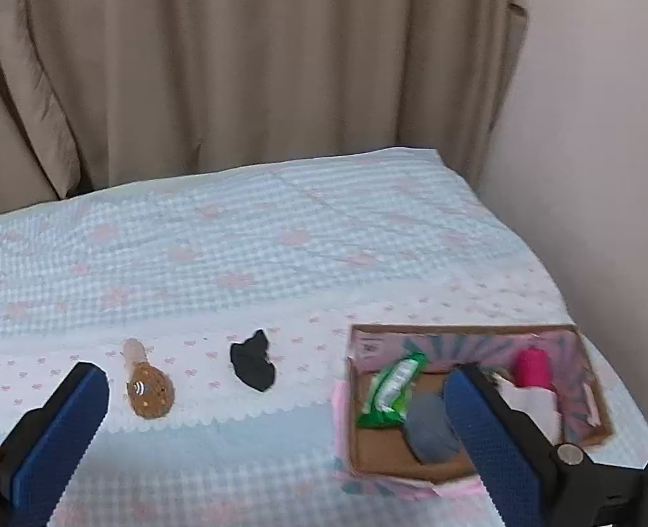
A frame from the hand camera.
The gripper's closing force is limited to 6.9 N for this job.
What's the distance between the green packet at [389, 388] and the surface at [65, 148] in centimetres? 77.8 cm
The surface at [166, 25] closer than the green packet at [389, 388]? no
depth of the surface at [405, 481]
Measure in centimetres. 33.0 cm
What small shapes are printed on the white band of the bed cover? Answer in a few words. Small pink hearts
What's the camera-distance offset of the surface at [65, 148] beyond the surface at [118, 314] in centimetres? 14.9 cm
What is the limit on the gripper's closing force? The closing force is limited to 6.9 N.
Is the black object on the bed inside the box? No, the black object is lying on the bed cover outside the box.
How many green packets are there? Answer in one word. One
